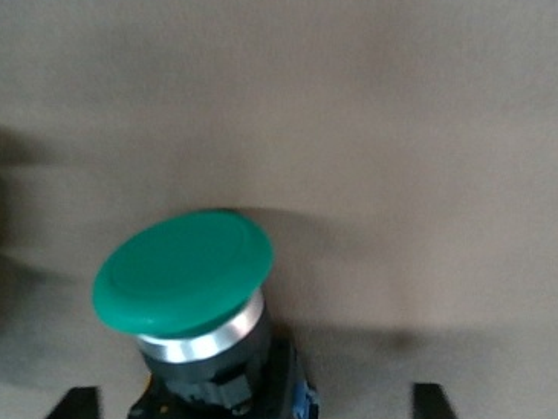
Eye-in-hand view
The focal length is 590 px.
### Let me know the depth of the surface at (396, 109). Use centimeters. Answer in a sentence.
From where the picture was taken, the surface at (396, 109) is about 12.5cm away.

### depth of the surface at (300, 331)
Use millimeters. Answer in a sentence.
From the viewpoint of this photo, the surface at (300, 331) is 155mm away.

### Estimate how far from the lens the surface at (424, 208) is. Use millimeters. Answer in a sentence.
From the viewpoint of this photo, the surface at (424, 208) is 135mm away.

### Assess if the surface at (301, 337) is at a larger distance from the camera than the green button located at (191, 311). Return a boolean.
True

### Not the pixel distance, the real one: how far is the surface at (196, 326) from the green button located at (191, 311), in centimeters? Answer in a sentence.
Between the surface at (196, 326) and the green button located at (191, 311), the distance is 0.4cm.

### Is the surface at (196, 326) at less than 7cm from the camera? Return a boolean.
False

